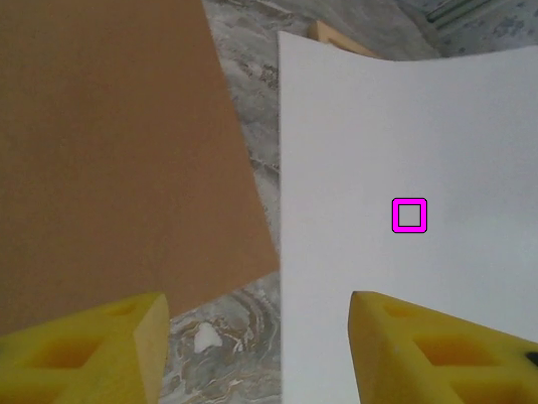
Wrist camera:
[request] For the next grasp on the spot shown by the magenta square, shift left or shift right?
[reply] Right.
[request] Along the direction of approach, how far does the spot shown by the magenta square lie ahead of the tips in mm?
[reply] 279 millimetres.
